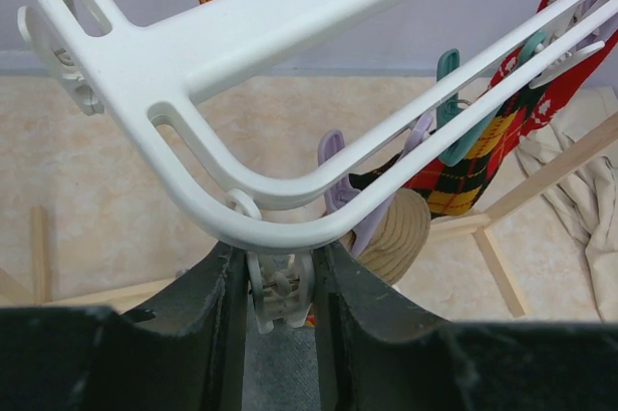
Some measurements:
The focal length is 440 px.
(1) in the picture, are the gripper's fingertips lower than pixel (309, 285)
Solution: No
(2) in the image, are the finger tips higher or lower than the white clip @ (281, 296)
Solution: Higher
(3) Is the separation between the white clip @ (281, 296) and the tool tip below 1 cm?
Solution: No
